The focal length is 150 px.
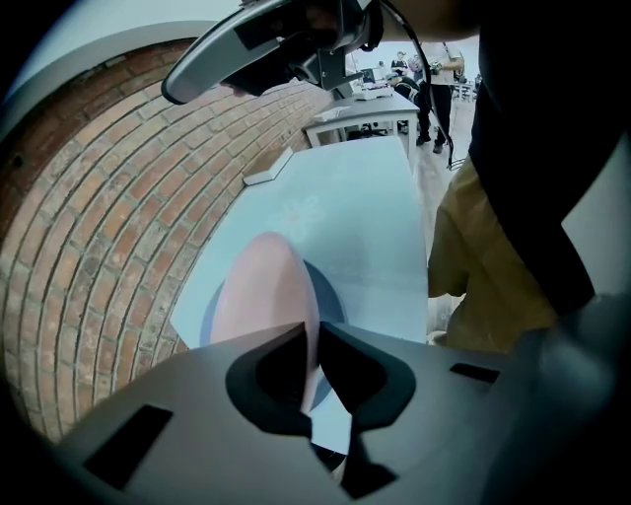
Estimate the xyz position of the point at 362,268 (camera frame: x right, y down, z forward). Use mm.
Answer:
(79, 31, 245)

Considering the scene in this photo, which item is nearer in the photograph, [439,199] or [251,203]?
[251,203]

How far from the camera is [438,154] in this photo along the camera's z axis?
146.5 centimetres

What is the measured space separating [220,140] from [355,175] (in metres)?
0.55

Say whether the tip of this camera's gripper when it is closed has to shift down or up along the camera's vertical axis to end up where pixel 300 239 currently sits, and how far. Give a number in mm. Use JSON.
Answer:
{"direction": "up", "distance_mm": 79}

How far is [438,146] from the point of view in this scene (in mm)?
1459

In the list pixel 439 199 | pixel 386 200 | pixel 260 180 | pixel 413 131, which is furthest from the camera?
pixel 439 199

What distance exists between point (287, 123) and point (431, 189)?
1.43m

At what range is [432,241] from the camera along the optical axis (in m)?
0.98

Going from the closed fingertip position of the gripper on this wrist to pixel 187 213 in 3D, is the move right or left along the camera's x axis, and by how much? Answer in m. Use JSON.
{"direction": "left", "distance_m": 0.436}

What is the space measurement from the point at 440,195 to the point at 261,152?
1.56 meters

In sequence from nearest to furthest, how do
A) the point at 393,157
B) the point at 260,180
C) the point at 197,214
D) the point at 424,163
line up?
the point at 393,157
the point at 197,214
the point at 260,180
the point at 424,163

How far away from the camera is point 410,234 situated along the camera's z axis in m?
0.25

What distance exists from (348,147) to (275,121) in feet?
1.88

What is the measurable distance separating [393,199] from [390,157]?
0.21 m

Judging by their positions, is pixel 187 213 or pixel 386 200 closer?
pixel 386 200

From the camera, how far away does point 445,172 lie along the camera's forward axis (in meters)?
1.28

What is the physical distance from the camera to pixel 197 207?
433 millimetres

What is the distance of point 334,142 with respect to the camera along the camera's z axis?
1.70 metres

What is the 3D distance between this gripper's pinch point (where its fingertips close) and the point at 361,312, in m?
0.12

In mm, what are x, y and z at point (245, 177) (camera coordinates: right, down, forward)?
(-309, -323, 581)

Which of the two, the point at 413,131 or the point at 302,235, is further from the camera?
the point at 413,131

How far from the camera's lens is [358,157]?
0.44m

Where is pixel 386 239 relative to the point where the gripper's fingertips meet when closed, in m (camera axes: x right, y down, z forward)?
(0.123, -0.074, 0.149)

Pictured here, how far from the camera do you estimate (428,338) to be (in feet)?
2.12

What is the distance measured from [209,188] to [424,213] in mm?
1500

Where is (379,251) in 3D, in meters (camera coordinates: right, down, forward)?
(0.112, 0.001, 0.252)
